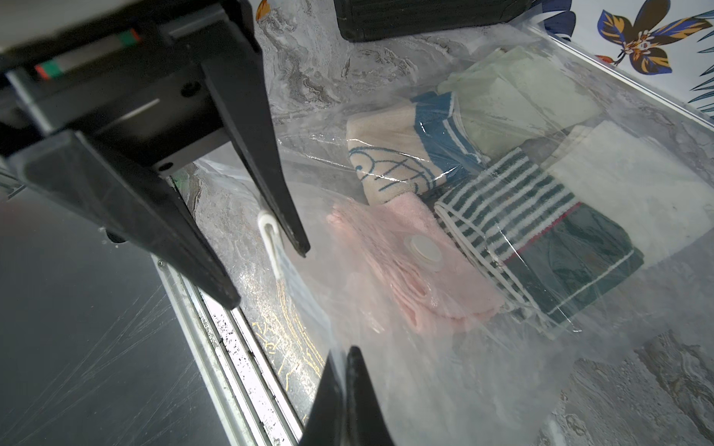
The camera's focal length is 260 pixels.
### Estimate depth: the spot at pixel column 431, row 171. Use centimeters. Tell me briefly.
I'd say 42.7 cm.

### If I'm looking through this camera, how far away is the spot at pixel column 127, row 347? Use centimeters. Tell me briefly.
The spot at pixel column 127, row 347 sits about 39.2 cm away.

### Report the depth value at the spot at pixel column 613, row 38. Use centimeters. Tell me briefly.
About 45.4 cm from the camera.

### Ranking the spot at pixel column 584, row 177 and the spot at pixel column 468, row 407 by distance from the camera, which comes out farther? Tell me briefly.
The spot at pixel column 584, row 177, I'd say.

